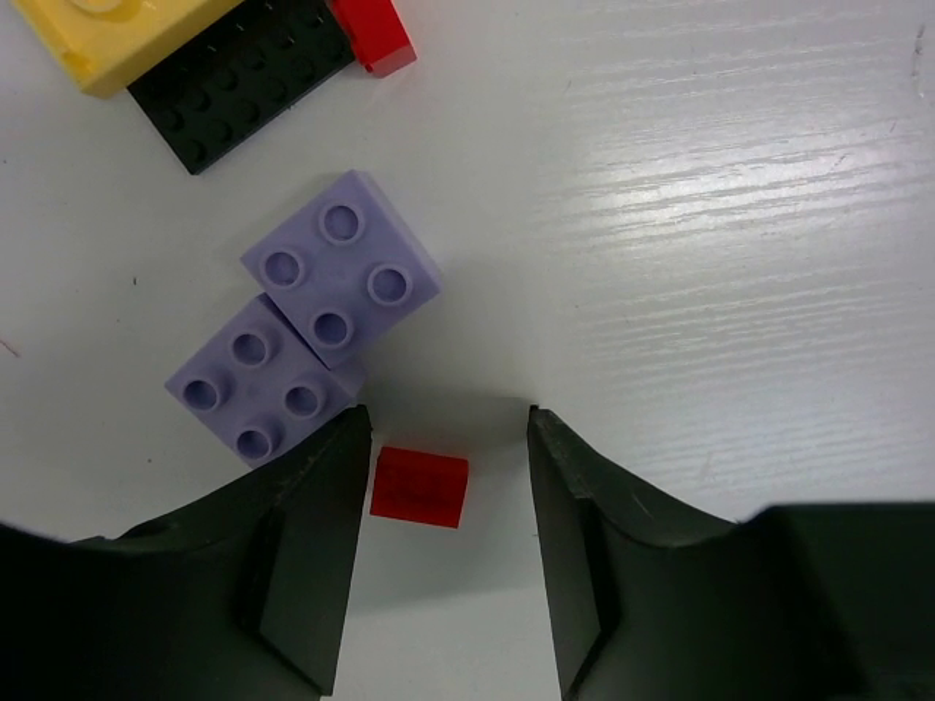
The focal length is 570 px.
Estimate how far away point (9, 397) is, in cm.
14.9
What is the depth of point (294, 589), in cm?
8.7
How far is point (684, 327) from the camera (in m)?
0.146
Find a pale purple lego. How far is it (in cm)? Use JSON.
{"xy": [265, 378], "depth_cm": 12.9}
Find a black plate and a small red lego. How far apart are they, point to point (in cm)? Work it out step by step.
Black plate: at (241, 79), depth ≈ 12.7 cm
Small red lego: at (421, 487), depth ≈ 14.9 cm
Offset across the image ≈ 10.3 cm
Depth offset = 14.9 − 12.7 = 2.2 cm
Straight-line distance = √(offset across the image² + depth offset²) = √(10.3² + 2.2²) = 10.5 cm
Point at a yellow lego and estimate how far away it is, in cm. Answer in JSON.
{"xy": [124, 29], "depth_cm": 11.4}
